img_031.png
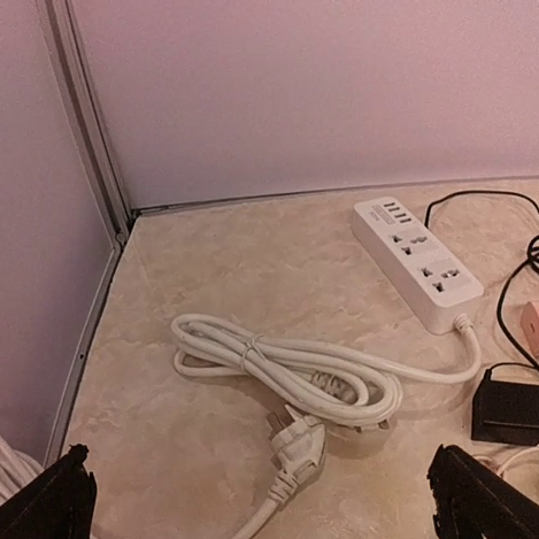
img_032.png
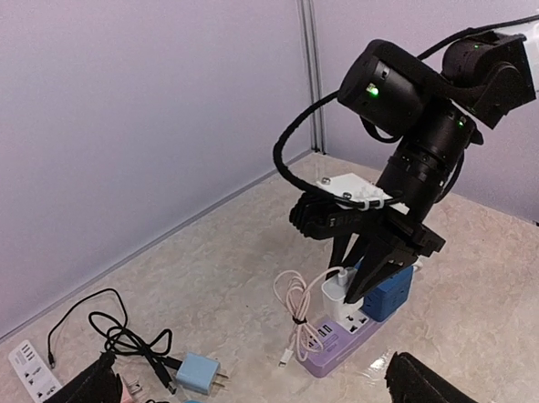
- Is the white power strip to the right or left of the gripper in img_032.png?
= left
